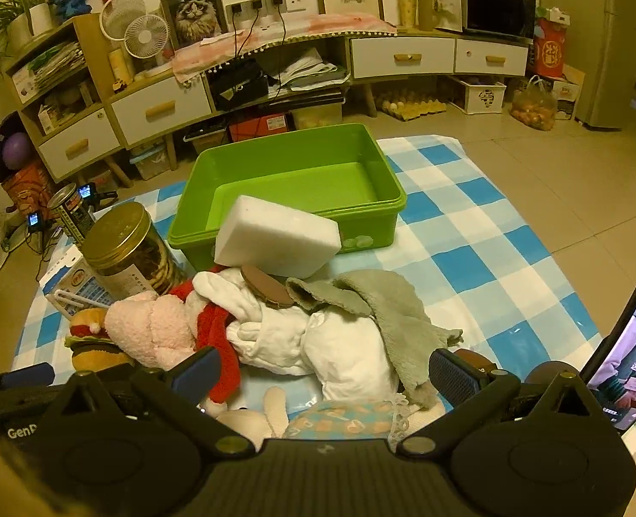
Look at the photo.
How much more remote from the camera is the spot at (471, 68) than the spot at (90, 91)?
22.0 centimeters
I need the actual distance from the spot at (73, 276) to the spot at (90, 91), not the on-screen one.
116.7 centimeters
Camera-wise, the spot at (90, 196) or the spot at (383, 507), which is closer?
the spot at (383, 507)
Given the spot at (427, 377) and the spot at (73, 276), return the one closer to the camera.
the spot at (427, 377)
